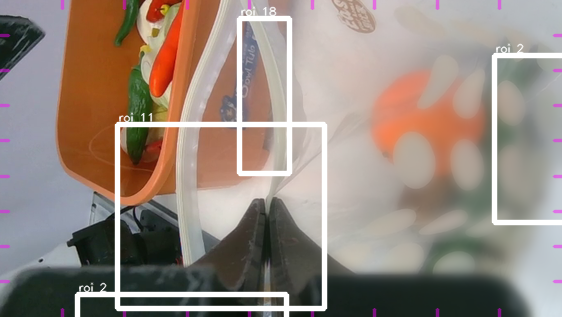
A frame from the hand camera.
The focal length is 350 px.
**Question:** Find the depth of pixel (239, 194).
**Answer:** 0.479 metres

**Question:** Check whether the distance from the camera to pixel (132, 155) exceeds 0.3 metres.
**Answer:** yep

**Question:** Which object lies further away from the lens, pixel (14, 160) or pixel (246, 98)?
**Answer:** pixel (14, 160)

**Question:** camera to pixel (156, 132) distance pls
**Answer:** 0.454 metres

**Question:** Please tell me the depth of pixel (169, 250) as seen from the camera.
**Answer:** 0.532 metres

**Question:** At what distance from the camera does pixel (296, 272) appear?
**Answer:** 0.074 metres

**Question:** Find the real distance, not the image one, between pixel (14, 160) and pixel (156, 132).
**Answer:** 0.383 metres

